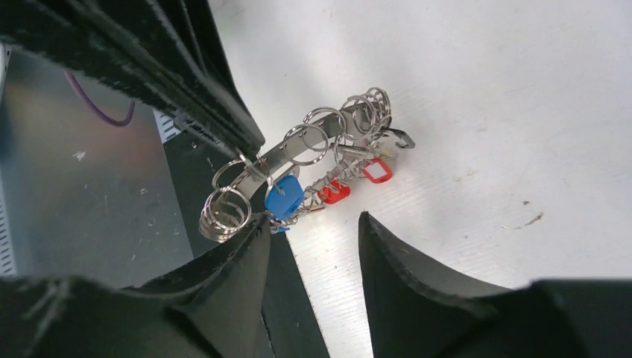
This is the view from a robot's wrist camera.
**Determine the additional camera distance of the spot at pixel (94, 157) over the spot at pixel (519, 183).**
Looks like 7.1 inches.

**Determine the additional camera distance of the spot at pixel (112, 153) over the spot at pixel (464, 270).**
Looks like 6.3 inches.

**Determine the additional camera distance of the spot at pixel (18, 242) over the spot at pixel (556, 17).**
Looks like 8.4 inches.

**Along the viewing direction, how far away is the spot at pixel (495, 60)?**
Maybe 12.2 inches.

